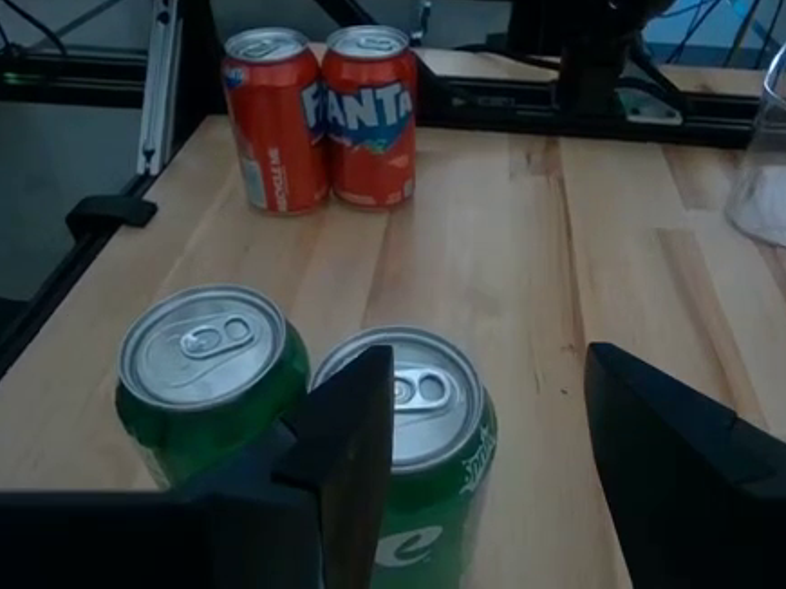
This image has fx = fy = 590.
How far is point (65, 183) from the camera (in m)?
1.865
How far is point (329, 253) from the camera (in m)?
0.421
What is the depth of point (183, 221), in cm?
44.8
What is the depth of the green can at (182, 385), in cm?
18.3
